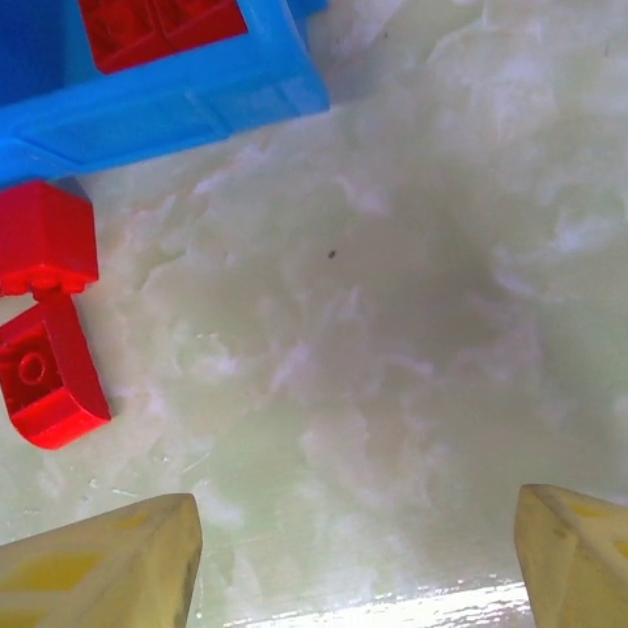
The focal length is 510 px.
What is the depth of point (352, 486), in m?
0.192
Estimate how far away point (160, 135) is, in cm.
20.3
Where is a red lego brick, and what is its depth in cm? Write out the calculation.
Position in the image: (49, 380)
Opposite edges: (25, 311), (69, 443)
Size in the image = √((69 - 25)² + (443 - 311)²) = 139 px
Physical size ≈ 6.0 cm
Depth = focal length · physical size / size in the image = 510 · 6.0 / 139 = 22.0 cm
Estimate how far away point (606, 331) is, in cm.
17.6
